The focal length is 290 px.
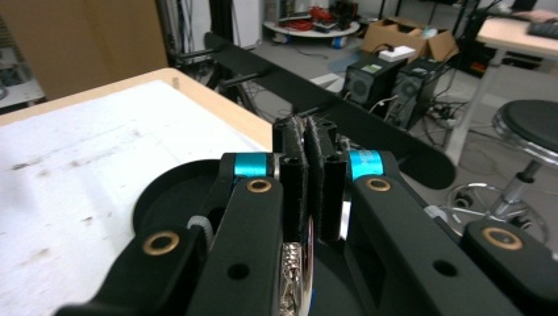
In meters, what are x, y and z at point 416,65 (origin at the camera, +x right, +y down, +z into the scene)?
(0.759, -0.509, 1.568)

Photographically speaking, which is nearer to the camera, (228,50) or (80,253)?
(228,50)

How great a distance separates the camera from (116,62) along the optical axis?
1.723 m

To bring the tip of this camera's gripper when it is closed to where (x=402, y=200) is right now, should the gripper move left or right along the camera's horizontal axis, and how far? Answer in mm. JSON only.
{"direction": "right", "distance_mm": 20}

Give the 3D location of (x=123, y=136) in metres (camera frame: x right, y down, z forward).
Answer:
(-0.256, -0.035, 0.468)

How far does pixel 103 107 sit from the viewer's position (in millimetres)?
535

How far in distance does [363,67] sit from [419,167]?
4.723 ft

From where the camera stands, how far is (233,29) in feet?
4.453

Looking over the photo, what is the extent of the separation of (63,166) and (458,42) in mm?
2826

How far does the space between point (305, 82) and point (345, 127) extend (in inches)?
1.76

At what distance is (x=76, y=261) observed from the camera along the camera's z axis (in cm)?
29.7

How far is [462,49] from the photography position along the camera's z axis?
2320 mm

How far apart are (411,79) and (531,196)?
2.522 ft

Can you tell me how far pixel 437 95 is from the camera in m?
2.029

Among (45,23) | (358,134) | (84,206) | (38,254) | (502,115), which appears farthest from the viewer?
(45,23)

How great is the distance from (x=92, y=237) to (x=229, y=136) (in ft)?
0.784

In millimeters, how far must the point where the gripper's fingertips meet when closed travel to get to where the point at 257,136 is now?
383

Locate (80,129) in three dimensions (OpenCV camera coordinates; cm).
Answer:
(-33.2, -4.7, 47.7)

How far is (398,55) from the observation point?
153.9 centimetres

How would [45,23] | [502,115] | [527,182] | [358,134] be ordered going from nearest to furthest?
[358,134] → [502,115] → [527,182] → [45,23]

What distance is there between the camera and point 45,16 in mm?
1425

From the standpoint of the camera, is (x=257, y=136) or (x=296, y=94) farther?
(x=257, y=136)

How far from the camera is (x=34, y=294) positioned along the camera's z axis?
270 mm

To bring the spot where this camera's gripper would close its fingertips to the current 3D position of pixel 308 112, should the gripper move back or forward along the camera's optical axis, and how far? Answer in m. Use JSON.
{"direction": "forward", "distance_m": 0.075}

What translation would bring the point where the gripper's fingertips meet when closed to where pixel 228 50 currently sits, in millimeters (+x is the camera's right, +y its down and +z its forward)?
(-55, -104, 149)

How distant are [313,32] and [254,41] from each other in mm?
662

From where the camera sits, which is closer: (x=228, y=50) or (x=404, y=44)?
(x=228, y=50)
